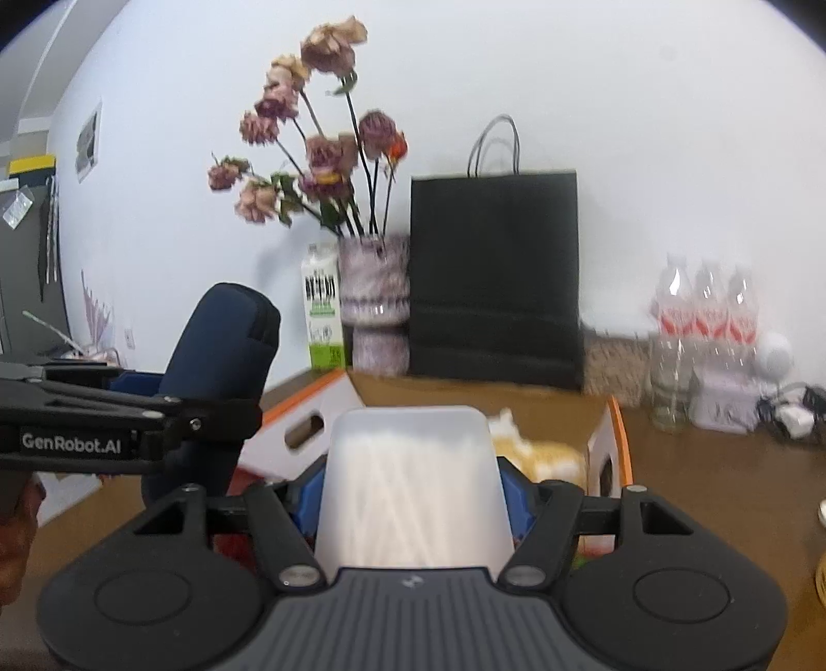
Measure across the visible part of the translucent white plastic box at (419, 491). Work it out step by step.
Physical size ≈ 5.5 cm
Opposite edges: (322, 494), (504, 490)
Size in pixels = √((504 − 322)² + (494 − 490)²) = 182 px
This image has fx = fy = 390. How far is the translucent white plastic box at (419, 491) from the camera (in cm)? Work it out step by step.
Distance = focal length × physical size / size in pixels = 390 × 5.5 / 182 = 11.8 cm
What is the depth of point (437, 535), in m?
0.097
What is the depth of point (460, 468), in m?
0.115
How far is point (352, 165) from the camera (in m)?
0.487
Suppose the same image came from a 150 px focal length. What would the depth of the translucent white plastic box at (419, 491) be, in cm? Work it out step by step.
Distance = focal length × physical size / size in pixels = 150 × 5.5 / 182 = 4.5 cm
